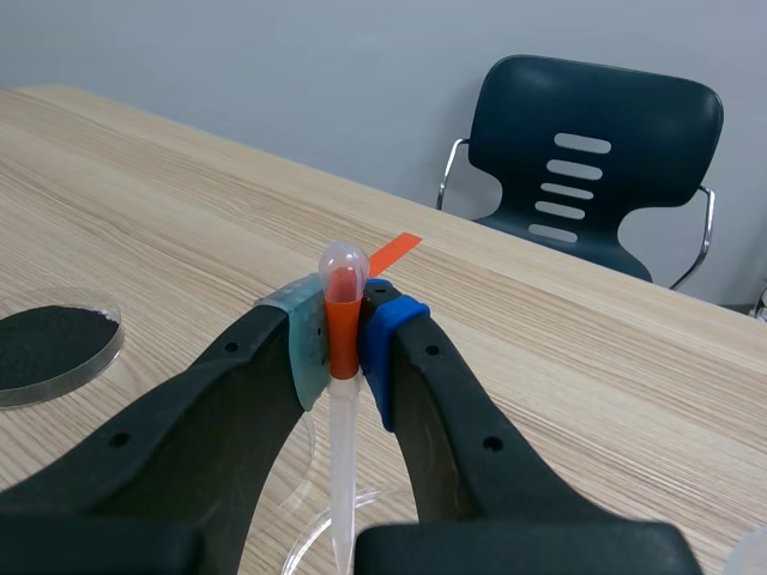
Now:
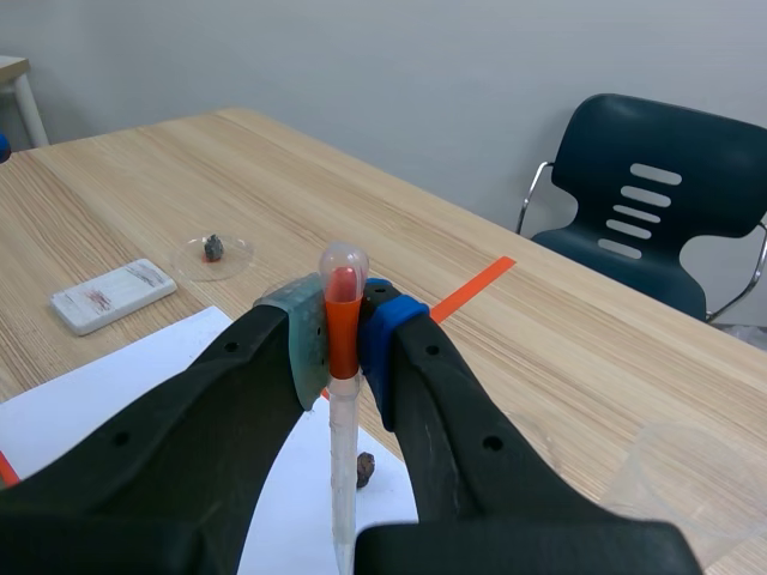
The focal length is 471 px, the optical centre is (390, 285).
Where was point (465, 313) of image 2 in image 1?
hidden
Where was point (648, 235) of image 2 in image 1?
[582, 214]
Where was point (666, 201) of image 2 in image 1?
[597, 173]
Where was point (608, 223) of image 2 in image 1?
[537, 205]
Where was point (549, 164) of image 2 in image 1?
[464, 141]
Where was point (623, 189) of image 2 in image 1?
[550, 164]
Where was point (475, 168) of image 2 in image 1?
[381, 155]
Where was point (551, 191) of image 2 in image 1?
[471, 174]
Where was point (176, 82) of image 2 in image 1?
out of view
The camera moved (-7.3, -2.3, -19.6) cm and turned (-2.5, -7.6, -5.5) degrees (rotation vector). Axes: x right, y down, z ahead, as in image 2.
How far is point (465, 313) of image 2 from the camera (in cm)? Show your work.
Same point in image 1: hidden, so can't triangulate
Depth ≈ 51.9 cm
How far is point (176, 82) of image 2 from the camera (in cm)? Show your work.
Same point in image 1: out of view, so can't triangulate
Depth ≈ 116.6 cm
